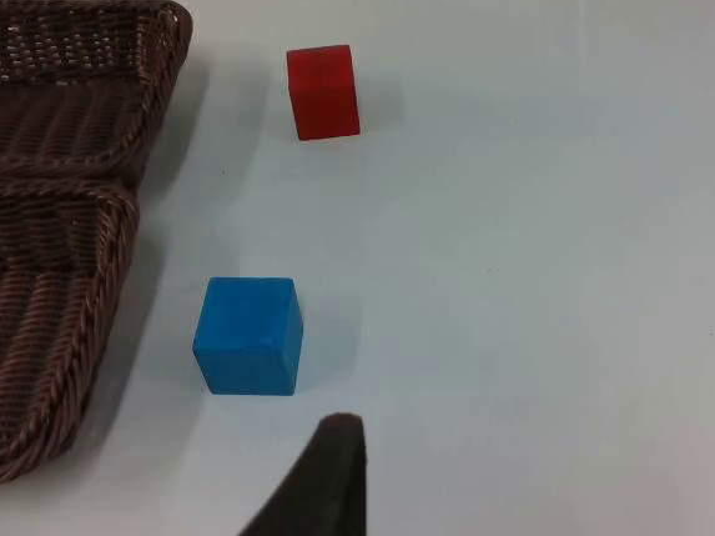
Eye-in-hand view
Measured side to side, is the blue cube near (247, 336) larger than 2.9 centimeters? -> Yes
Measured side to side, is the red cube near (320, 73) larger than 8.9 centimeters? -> No
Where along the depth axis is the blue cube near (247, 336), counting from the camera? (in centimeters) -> Roughly 41.0 centimeters
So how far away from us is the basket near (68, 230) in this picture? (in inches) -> Roughly 18.8 inches
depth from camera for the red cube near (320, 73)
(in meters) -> Roughly 0.559 meters
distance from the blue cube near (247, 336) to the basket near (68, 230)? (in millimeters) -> Roughly 153 millimeters
